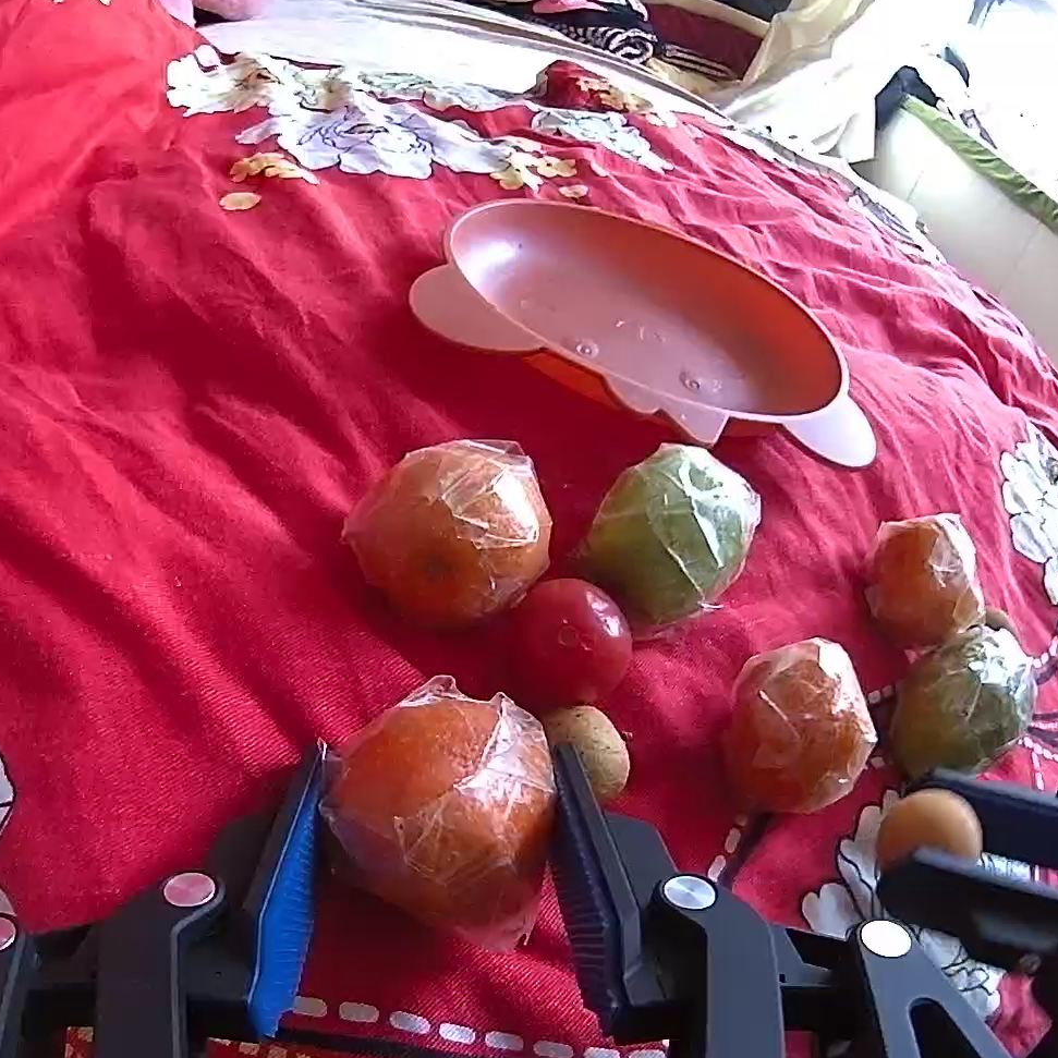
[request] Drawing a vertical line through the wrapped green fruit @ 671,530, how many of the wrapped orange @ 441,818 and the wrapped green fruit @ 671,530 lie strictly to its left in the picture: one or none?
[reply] one
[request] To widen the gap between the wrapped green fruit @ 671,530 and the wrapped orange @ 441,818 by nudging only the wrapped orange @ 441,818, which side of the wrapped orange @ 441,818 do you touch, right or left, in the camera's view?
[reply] right
